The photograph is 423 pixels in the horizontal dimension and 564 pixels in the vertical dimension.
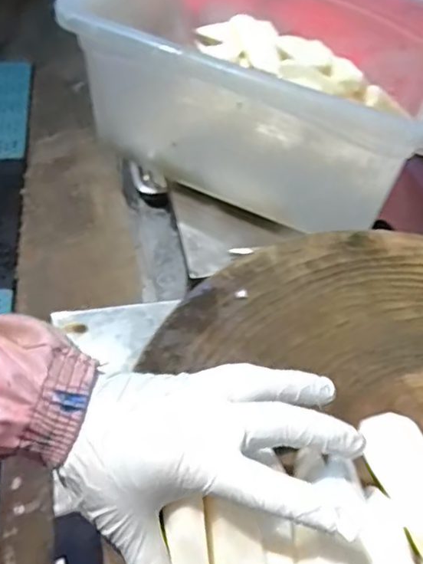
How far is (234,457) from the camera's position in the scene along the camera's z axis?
0.982ft

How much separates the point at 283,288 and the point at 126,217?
3.826 feet

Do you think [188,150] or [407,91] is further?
[407,91]

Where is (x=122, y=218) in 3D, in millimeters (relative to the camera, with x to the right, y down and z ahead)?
(-246, -175, 1570)

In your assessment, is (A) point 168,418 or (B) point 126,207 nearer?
(A) point 168,418

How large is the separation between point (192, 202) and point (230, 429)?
1.150ft

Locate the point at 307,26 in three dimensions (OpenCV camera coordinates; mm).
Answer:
(118, -313, 686)

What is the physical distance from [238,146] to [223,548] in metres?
0.363

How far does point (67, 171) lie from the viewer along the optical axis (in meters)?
1.748

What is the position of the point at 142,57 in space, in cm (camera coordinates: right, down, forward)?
(-6.5, -20.9, 52.2)

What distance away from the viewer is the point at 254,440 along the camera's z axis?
0.307m

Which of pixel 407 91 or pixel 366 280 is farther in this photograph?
pixel 407 91

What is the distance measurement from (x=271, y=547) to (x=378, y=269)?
23.5cm

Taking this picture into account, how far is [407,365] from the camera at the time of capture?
423mm

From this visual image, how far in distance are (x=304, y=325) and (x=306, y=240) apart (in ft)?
0.273

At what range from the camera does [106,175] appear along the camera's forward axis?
1734 millimetres

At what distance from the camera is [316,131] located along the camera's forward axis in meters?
0.488

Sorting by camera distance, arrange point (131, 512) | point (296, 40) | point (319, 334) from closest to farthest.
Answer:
point (131, 512) < point (319, 334) < point (296, 40)

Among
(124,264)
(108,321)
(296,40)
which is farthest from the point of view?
(124,264)

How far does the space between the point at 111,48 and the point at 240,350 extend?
0.311 metres

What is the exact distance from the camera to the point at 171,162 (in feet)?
1.973

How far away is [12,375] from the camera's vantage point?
294mm

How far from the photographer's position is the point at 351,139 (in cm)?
47.2
